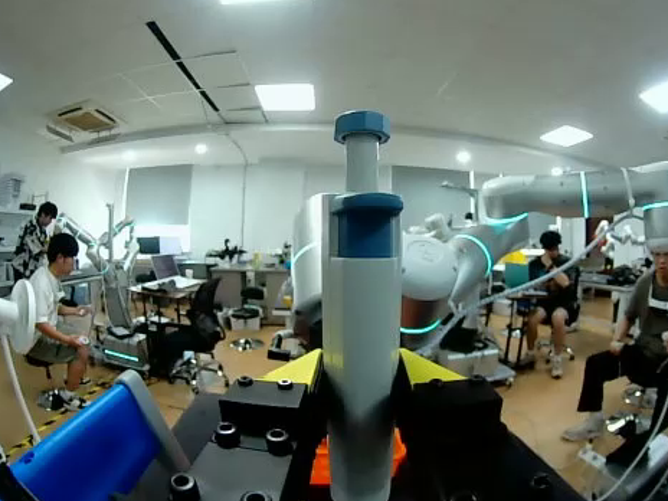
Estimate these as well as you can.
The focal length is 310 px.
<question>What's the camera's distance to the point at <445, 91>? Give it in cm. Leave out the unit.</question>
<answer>264.1</answer>
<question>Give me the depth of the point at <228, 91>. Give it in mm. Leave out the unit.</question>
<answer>2717</answer>
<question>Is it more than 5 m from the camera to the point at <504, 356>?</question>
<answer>nope</answer>
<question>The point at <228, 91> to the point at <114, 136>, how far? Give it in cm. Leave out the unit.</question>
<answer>225.6</answer>
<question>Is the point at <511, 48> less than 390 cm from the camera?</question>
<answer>yep</answer>
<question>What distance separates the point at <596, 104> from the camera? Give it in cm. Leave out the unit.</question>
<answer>207.7</answer>
